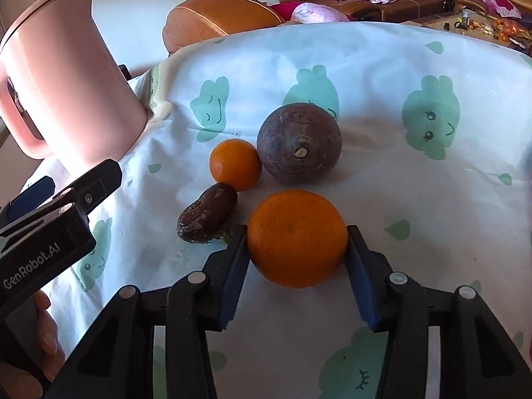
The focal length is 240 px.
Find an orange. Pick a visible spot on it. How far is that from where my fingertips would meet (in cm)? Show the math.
Where the fingertips would meet: at (297, 235), depth ≈ 12.9 cm
Orange: at (297, 234), depth ≈ 9.3 cm
Forward = object depth - fingertip depth = 9.3 - 12.9 = -3.6 cm
Right of the fingertips ≈ 0.0 cm
Down from the fingertips ≈ -1.1 cm
Total distance = √(forward² + right² + down²) = √((-3.6)² + 0.0² + (-1.1)²) = 3.8 cm
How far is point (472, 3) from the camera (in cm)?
188.1
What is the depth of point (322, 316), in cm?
10.2
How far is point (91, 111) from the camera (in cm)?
18.4
